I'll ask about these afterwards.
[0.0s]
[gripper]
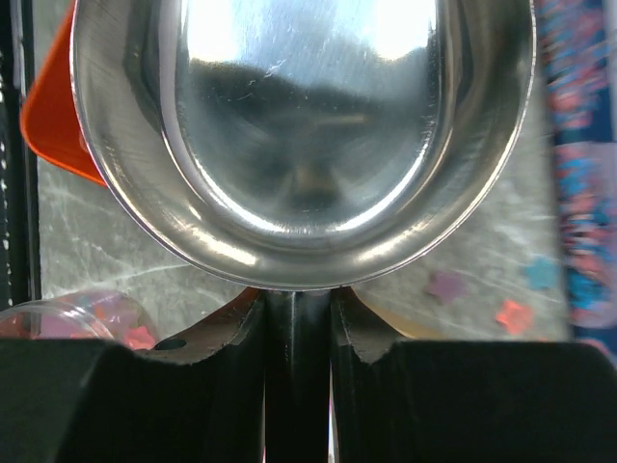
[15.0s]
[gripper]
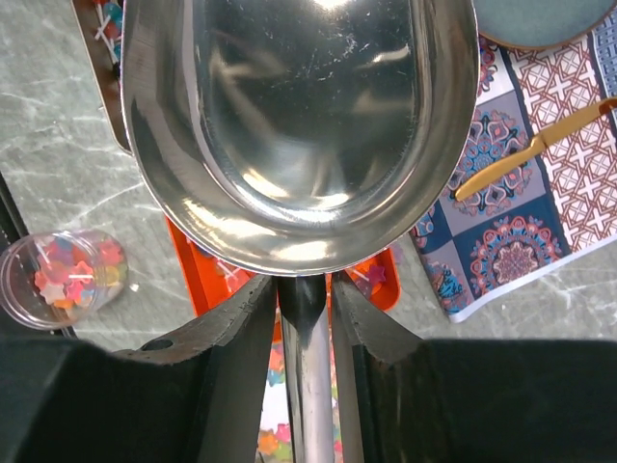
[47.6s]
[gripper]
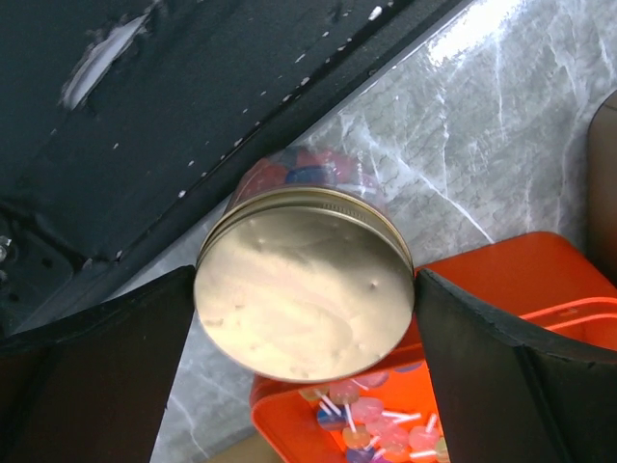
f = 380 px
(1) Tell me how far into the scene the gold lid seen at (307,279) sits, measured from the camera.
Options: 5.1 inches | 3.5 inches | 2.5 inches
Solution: 5.1 inches
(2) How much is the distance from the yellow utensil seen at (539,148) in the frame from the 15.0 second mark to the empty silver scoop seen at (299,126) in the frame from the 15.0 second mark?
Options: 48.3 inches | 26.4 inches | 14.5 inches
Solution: 14.5 inches
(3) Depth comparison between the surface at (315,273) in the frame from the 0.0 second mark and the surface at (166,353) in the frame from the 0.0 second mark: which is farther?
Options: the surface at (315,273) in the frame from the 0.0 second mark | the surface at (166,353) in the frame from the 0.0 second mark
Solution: the surface at (315,273) in the frame from the 0.0 second mark
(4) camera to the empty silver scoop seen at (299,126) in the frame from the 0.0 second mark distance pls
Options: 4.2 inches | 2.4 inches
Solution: 4.2 inches
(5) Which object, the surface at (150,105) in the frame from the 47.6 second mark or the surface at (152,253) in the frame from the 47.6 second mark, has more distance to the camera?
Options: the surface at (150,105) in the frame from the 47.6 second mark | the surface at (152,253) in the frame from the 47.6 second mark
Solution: the surface at (152,253) in the frame from the 47.6 second mark
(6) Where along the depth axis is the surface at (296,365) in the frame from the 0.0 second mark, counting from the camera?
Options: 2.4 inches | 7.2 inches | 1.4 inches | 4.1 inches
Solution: 4.1 inches
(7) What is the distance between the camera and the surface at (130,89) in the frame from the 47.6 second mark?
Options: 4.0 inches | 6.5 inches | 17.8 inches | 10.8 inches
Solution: 6.5 inches
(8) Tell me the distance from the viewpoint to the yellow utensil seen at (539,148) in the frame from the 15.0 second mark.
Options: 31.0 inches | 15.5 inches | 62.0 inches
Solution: 15.5 inches
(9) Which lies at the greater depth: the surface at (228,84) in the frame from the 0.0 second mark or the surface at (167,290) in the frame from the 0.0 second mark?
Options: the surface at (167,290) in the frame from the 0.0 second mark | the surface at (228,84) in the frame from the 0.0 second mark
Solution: the surface at (167,290) in the frame from the 0.0 second mark
